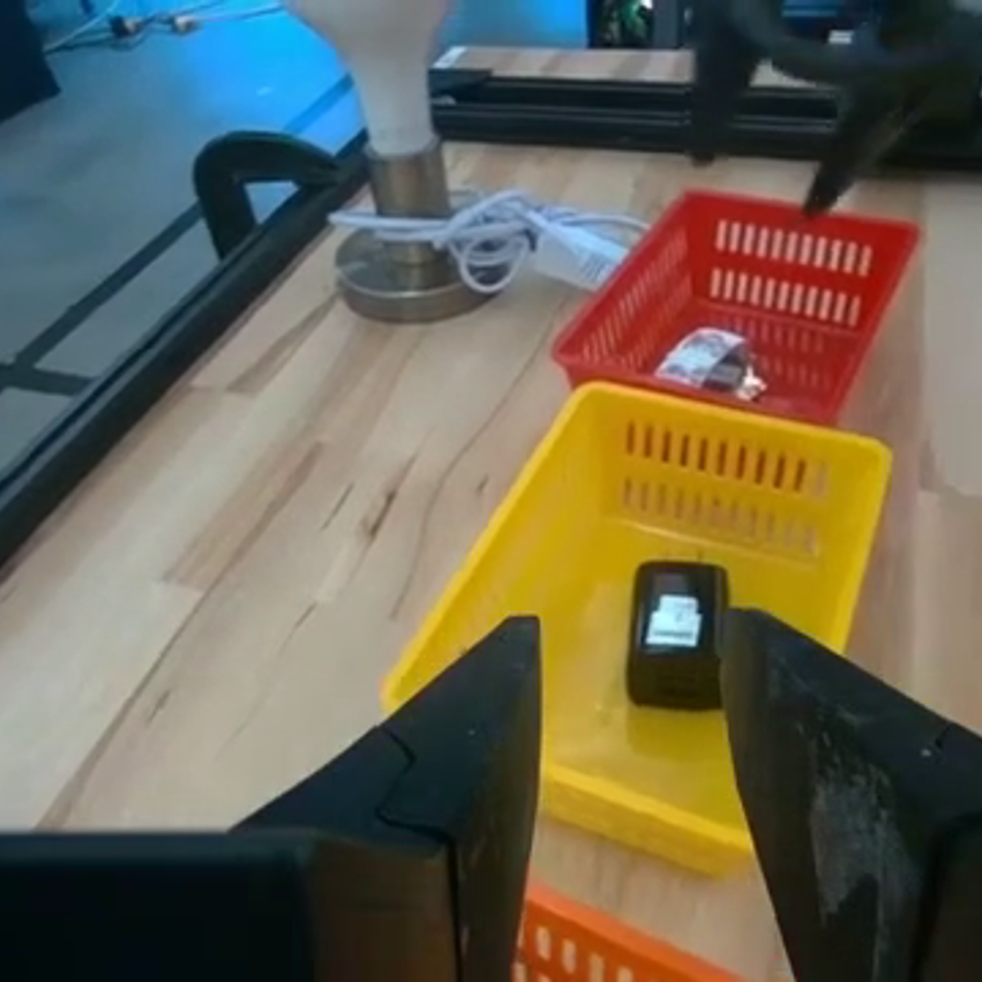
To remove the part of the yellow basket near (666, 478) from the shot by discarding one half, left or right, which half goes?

right

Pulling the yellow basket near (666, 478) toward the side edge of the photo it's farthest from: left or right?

left

